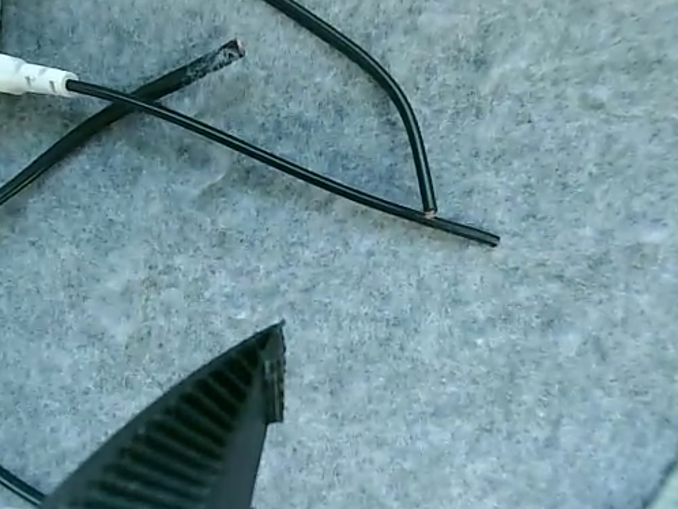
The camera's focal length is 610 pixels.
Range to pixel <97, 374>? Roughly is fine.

Approx. 0.21 m

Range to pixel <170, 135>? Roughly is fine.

Approx. 0.20 m

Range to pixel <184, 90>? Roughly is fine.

Approx. 0.20 m

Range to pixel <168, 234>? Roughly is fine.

Approx. 0.20 m

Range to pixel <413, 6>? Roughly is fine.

Approx. 0.19 m

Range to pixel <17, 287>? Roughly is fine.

Approx. 0.21 m

